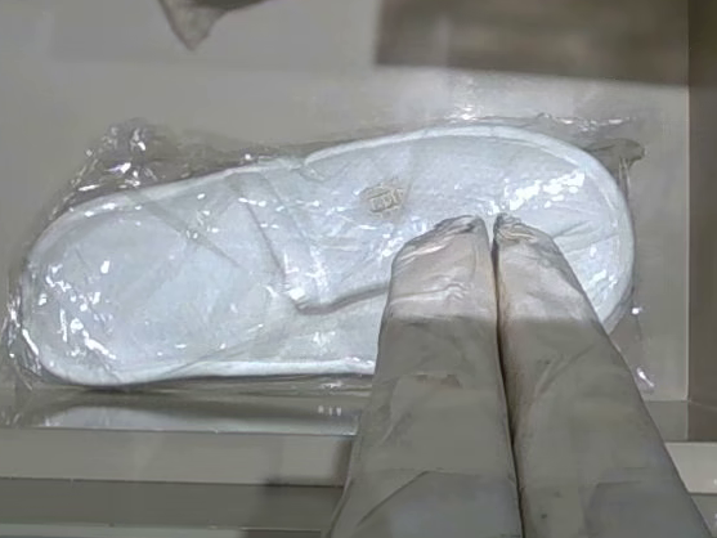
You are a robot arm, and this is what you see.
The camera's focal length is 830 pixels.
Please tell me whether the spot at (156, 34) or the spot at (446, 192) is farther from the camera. The spot at (156, 34) is more distant.
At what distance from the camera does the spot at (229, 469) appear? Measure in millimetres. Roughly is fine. Its depth is about 215 millimeters.
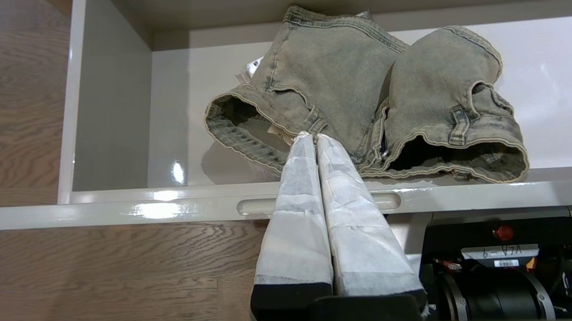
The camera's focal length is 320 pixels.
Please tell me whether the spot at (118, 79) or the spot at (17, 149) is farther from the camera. The spot at (17, 149) is more distant.
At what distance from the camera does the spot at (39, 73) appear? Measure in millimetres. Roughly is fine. Its depth is about 903 millimeters.
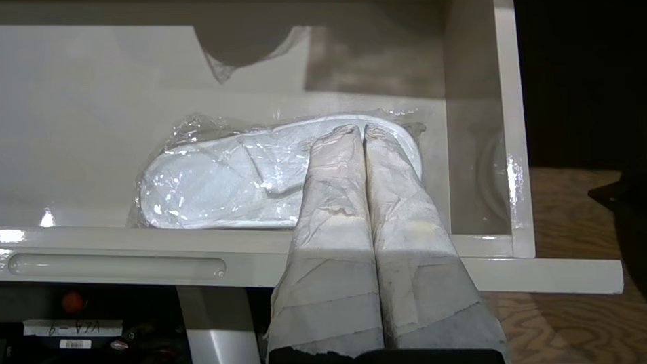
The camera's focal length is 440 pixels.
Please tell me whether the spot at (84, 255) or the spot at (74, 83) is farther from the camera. The spot at (74, 83) is more distant.
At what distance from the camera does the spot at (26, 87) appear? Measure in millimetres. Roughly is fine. Its depth is about 449 millimeters.
